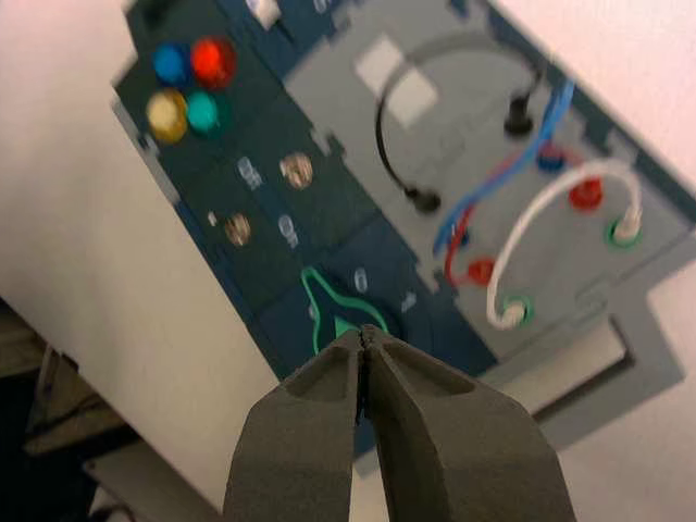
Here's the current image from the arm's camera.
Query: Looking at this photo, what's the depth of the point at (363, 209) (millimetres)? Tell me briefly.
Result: 251 millimetres.
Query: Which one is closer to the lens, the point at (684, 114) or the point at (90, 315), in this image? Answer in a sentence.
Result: The point at (684, 114) is closer.
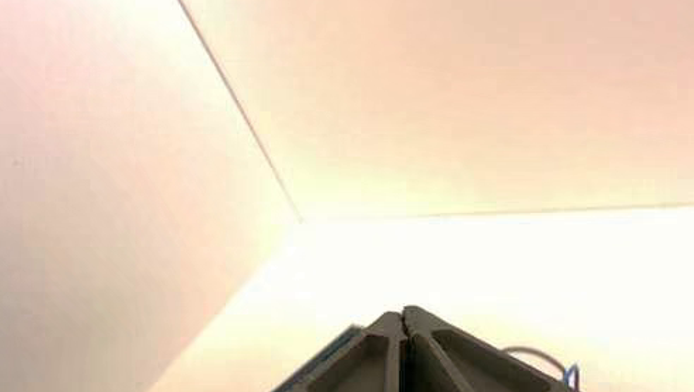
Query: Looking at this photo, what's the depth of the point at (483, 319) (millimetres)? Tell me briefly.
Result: 657 millimetres.
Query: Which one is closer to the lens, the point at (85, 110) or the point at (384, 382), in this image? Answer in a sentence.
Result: The point at (384, 382) is closer.
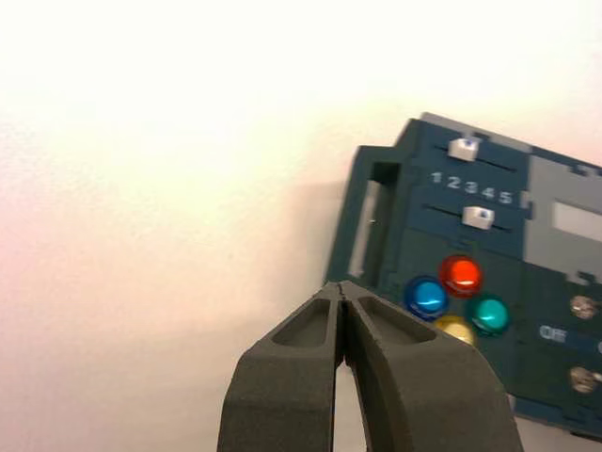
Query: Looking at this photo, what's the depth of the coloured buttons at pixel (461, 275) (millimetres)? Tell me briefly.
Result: 288 millimetres.
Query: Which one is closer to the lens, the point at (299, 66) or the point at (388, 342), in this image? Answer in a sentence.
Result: The point at (388, 342) is closer.
